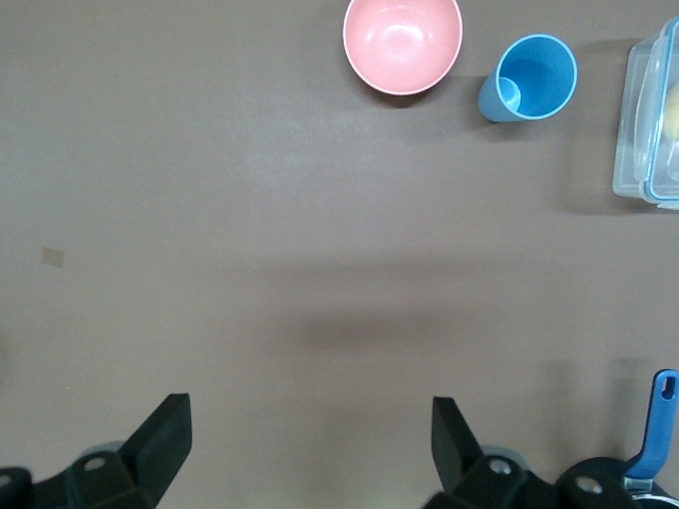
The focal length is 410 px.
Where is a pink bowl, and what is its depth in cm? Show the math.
Location: (403, 42)
Edge pixels: (344, 47), (460, 47)
Size in pixels = 460 - 344 = 116 px
Real size: about 13.3 cm
Distance = focal length * real size / size in pixels = 410 * 13.3 / 116 = 47.0 cm
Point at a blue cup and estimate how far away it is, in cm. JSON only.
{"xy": [530, 80], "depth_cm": 48.3}
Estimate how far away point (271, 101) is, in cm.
52.5
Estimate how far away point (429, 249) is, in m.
0.553
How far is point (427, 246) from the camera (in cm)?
55.2
